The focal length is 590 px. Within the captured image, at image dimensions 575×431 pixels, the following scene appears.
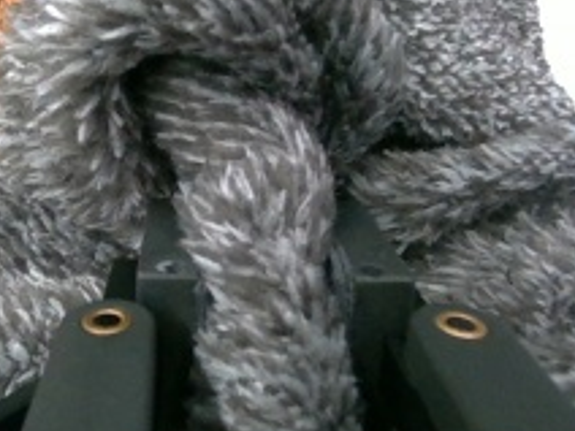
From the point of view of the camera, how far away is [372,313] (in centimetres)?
7.9

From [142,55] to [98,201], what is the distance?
0.024 meters

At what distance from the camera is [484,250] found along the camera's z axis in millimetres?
105

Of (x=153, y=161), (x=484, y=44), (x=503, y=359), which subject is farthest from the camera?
(x=484, y=44)

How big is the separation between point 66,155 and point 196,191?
0.020 metres

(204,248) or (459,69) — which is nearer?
(204,248)

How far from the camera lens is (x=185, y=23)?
76 millimetres

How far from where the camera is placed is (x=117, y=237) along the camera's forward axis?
9.4 centimetres

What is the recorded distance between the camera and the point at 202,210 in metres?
0.082

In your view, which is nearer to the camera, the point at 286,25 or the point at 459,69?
the point at 286,25

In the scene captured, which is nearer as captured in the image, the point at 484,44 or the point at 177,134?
the point at 177,134

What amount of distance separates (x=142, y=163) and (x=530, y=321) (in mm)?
66

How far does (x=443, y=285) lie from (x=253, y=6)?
5.6 cm

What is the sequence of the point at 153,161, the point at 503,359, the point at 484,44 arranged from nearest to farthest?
the point at 503,359 < the point at 153,161 < the point at 484,44

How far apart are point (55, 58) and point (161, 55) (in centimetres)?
1.5

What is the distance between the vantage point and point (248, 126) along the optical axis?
84 millimetres

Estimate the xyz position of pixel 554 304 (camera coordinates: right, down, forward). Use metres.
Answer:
(0.041, 0.014, 0.102)

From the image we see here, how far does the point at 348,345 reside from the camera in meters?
0.080

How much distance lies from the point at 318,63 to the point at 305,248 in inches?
1.10

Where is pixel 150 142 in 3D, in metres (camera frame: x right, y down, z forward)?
(-0.021, -0.011, 0.089)

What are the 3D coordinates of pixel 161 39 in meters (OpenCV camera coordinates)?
(-0.017, -0.024, 0.077)

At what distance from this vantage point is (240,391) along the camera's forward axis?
7.2 centimetres

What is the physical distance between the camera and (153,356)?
6.4 cm
